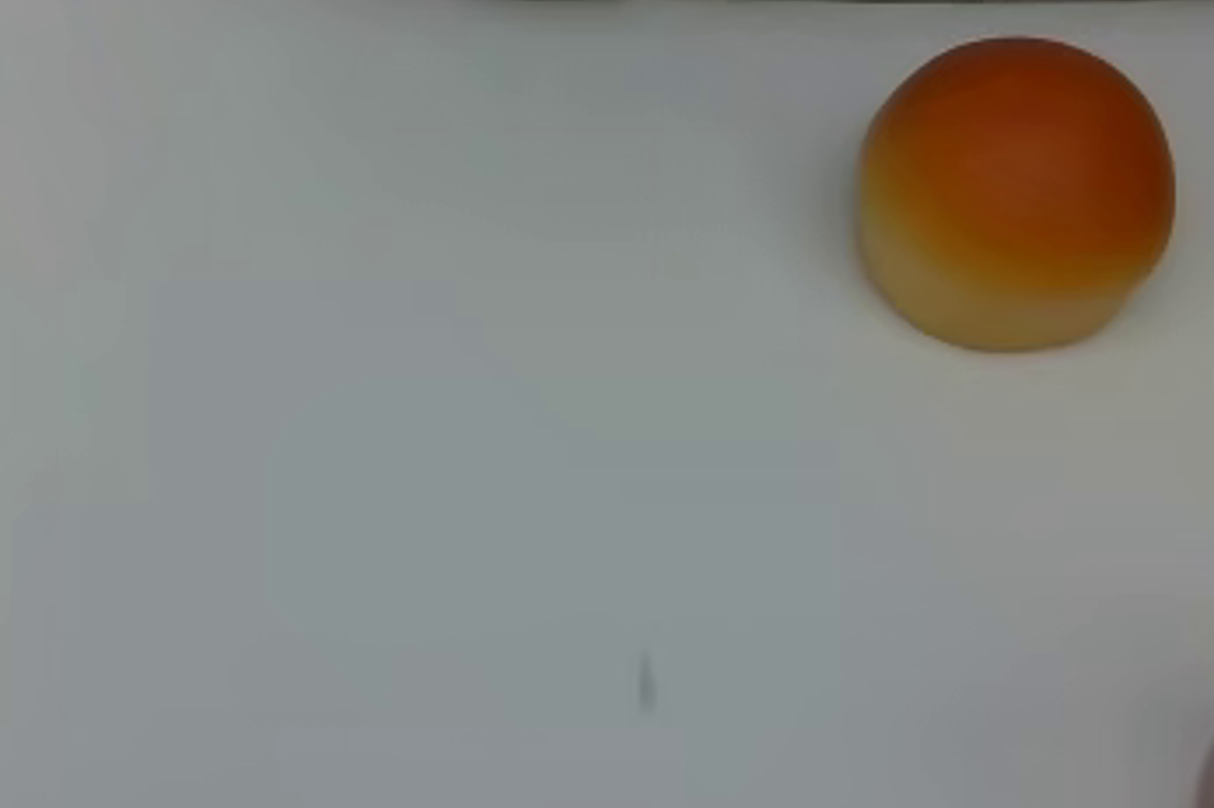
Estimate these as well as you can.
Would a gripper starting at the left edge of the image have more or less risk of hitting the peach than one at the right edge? Less.
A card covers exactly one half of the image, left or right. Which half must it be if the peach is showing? Left.
